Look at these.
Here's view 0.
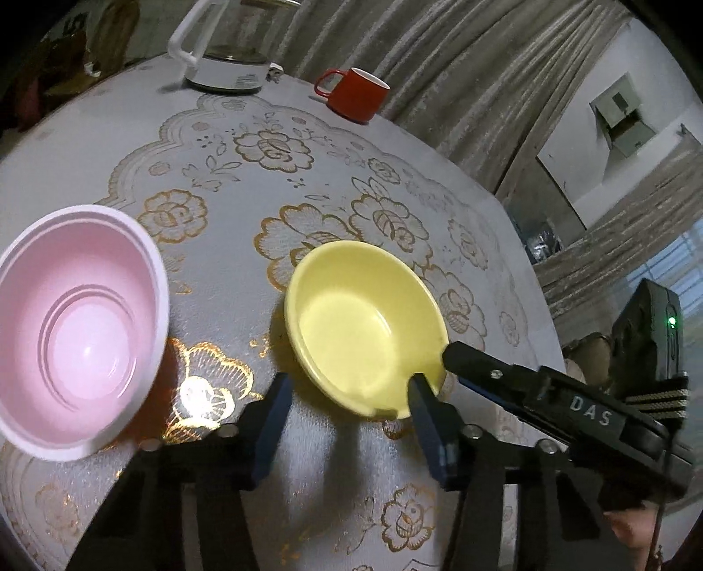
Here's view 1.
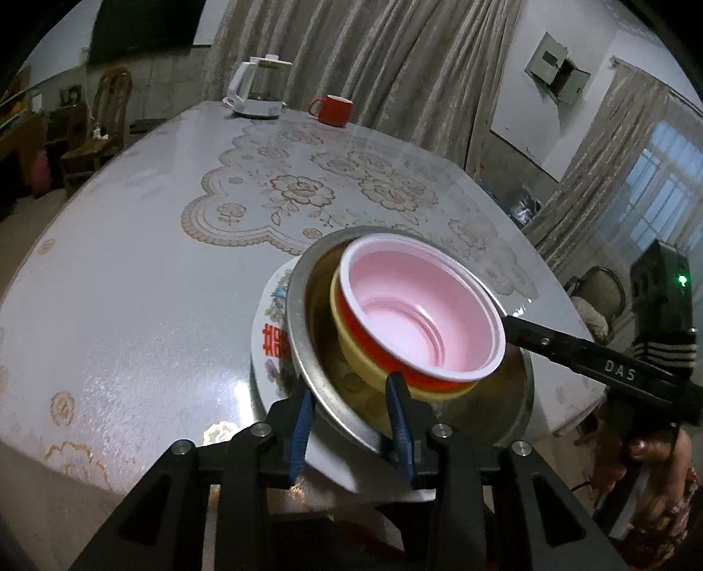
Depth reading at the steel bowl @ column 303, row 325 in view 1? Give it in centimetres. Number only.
12
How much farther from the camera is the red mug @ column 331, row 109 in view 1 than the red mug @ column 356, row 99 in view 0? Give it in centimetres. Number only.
26
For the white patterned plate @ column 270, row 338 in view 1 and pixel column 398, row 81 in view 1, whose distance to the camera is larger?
pixel column 398, row 81 in view 1
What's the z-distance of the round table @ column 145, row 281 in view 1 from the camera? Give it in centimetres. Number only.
18
